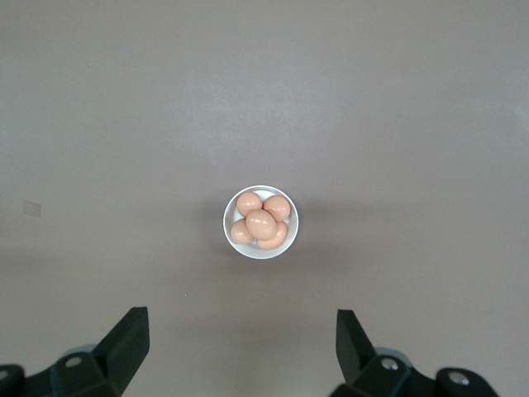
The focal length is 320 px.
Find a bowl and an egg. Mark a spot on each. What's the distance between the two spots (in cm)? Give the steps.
Bowl: at (250, 250), depth ≈ 51.5 cm
Egg: at (261, 225), depth ≈ 48.6 cm
Difference in the image plane ≈ 4.6 cm
Depth difference = 51.5 - 48.6 = 2.9 cm
Straight-line distance = √(difference in the image plane² + depth difference²) = √(4.6² + 2.9²) = 5.4 cm
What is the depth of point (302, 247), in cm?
55.6
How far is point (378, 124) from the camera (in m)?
0.528
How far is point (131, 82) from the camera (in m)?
0.518
